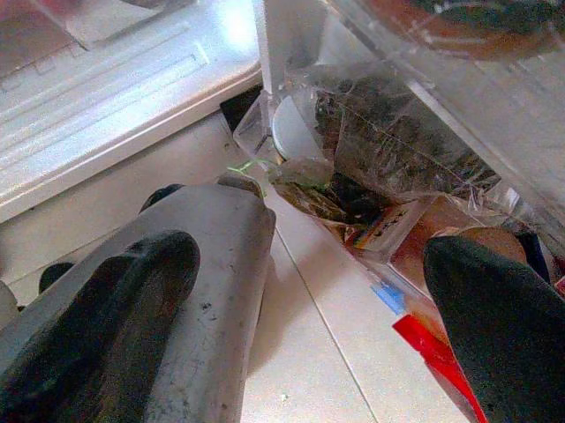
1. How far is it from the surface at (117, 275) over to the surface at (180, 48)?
Somewhere around 440 millimeters.
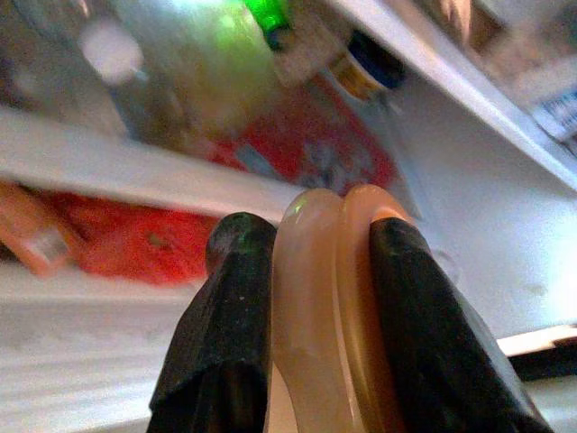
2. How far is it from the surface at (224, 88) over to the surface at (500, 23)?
Somewhere around 262 millimeters.
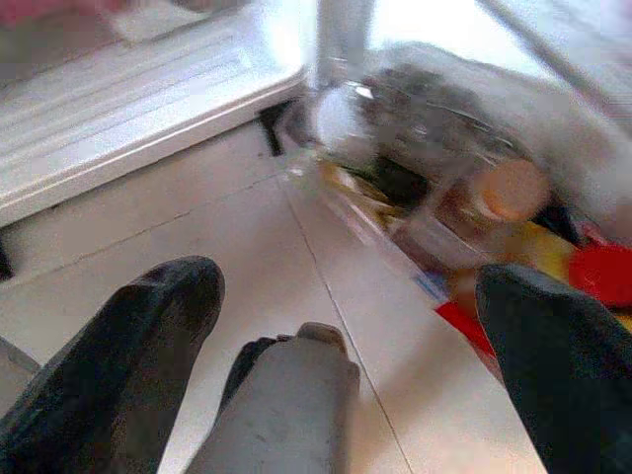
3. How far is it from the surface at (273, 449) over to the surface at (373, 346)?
Somewhere around 427 millimeters.
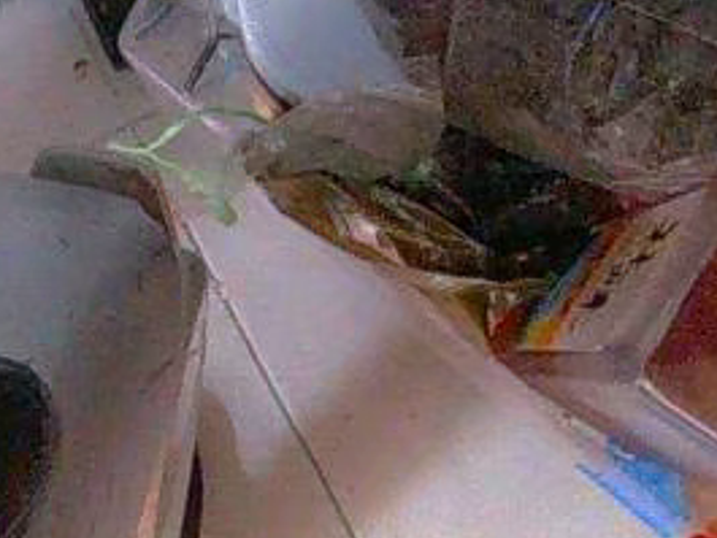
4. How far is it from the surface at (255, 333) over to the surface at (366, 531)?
Somewhere around 108 millimeters.
